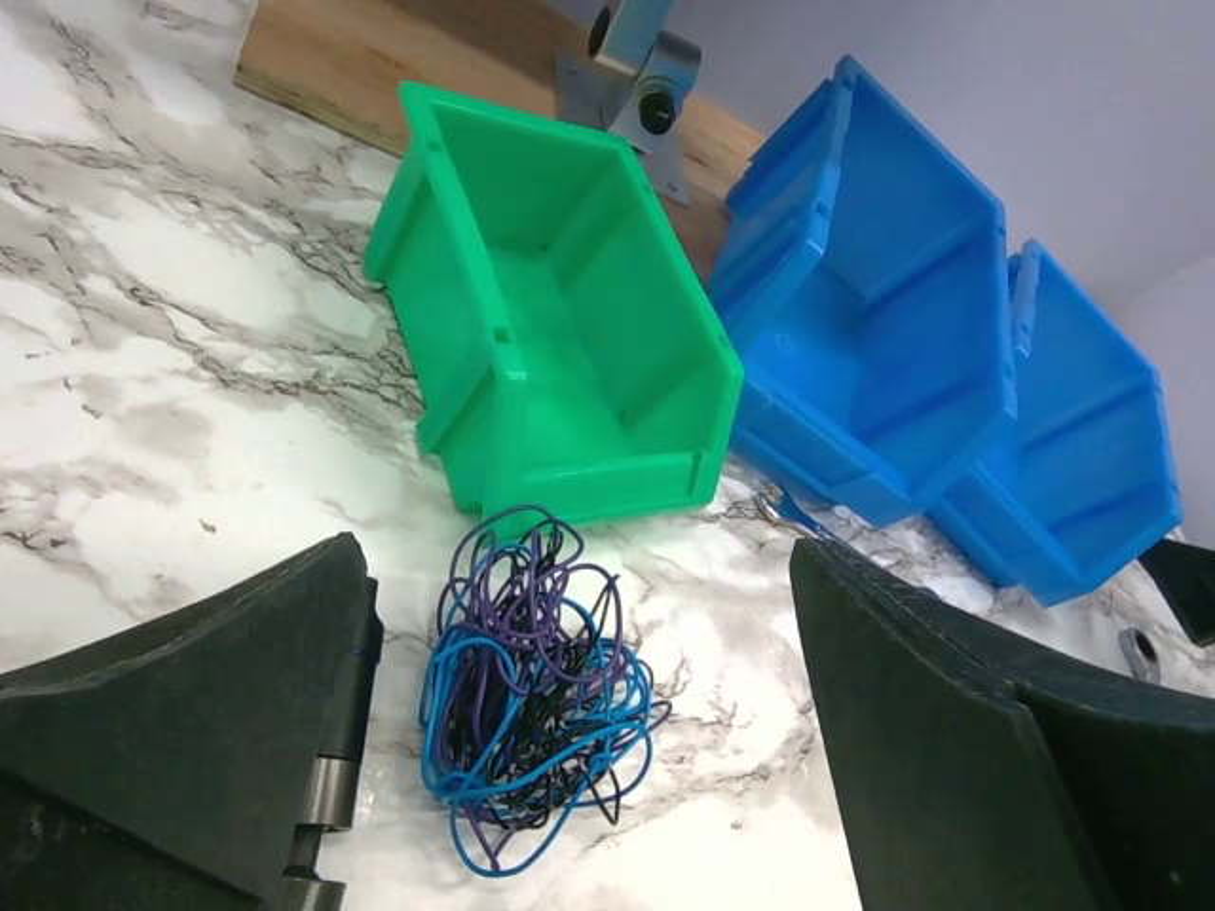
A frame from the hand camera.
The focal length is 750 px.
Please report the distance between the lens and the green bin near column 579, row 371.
Estimated at 38.0 centimeters.
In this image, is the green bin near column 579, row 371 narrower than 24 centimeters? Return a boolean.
True
